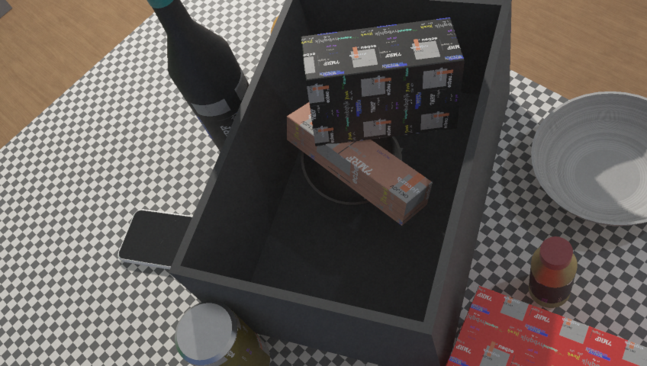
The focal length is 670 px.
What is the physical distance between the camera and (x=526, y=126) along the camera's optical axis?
838 mm

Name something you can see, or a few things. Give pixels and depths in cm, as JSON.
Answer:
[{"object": "box", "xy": [383, 81], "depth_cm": 65.9}, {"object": "bottle", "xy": [552, 272], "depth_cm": 65.3}, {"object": "can", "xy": [218, 338], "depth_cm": 65.8}, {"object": "bowl", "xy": [596, 157], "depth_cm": 79.2}]

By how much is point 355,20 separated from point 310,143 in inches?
7.05

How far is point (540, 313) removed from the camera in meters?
0.63

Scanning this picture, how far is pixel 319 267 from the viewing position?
803 mm

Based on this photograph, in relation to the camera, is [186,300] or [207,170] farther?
[207,170]

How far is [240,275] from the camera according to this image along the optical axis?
78.5cm

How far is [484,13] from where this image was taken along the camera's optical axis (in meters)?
0.74

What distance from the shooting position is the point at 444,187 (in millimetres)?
819

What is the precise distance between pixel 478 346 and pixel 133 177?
1.775 feet

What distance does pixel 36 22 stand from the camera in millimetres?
2616

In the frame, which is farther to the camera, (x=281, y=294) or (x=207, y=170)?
(x=207, y=170)

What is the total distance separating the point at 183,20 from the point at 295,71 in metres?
0.18

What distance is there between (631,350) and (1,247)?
796 mm

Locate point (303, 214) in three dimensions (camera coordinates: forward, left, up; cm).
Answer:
(84.4, 2.5, -4.0)

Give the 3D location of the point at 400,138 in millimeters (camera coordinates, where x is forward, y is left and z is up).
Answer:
(867, -100, 58)

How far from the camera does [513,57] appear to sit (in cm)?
203.1

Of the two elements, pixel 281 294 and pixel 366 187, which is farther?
pixel 366 187
